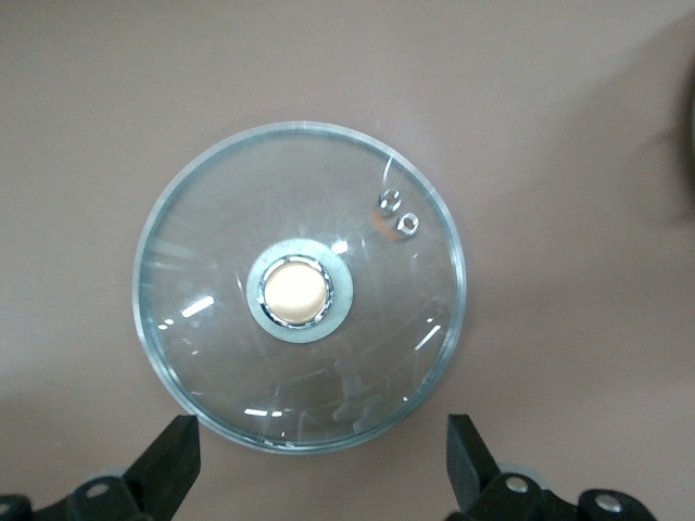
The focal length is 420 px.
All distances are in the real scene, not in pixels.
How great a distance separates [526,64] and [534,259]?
0.15m

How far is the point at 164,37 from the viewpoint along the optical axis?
1.024 feet

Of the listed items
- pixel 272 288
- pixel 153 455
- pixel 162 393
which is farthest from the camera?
pixel 162 393

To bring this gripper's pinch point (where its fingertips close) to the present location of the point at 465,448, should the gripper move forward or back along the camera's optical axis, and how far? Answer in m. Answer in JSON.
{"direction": "back", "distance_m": 0.041}

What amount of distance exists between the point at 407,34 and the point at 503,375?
10.63 inches

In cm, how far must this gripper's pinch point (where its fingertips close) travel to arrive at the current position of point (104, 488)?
8.0

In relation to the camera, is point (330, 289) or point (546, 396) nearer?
point (330, 289)

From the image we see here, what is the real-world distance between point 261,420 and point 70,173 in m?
0.23

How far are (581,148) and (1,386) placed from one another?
469mm

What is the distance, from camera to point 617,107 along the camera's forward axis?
1.065 ft

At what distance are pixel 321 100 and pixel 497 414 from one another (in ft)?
0.89

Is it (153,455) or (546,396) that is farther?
(546,396)

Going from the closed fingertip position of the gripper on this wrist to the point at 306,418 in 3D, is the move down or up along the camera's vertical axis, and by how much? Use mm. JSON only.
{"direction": "down", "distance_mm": 52}

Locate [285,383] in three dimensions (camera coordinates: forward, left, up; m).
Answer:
(0.312, 0.049, -0.088)

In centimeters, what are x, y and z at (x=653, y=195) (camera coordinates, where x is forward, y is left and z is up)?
(32.5, -23.5, 5.4)

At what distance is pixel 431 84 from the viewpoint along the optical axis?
319mm

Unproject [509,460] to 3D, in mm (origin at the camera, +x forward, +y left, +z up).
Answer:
(318, -121, -149)

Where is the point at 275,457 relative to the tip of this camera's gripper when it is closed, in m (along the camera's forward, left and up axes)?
(0.147, 0.046, -0.081)

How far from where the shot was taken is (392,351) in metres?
0.32

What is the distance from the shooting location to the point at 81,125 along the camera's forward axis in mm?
309

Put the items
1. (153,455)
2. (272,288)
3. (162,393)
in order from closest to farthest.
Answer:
(153,455)
(272,288)
(162,393)

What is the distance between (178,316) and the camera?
31.0 centimetres

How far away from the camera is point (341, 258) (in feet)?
1.03

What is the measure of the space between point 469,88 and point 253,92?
0.538ft

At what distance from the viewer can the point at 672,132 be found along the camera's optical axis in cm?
32.6

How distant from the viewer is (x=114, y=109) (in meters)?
0.31
